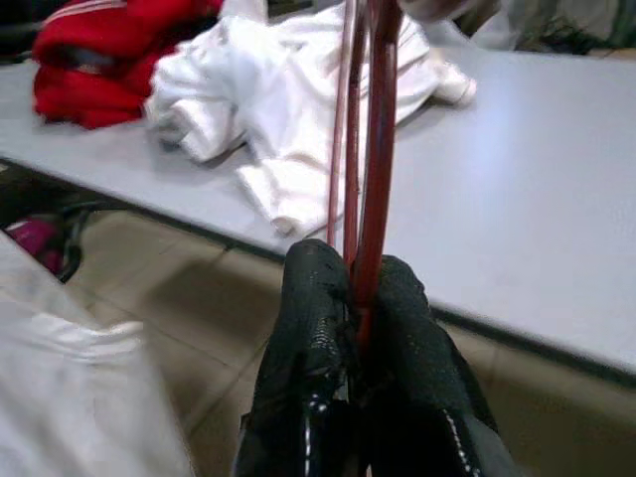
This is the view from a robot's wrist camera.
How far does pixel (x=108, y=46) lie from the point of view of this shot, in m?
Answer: 0.479
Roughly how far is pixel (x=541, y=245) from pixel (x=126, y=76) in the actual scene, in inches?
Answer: 19.5
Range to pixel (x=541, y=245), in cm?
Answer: 26.5
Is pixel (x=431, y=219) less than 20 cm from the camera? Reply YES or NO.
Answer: NO
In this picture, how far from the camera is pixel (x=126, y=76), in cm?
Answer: 49.8
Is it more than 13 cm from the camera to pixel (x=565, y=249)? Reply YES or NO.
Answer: YES
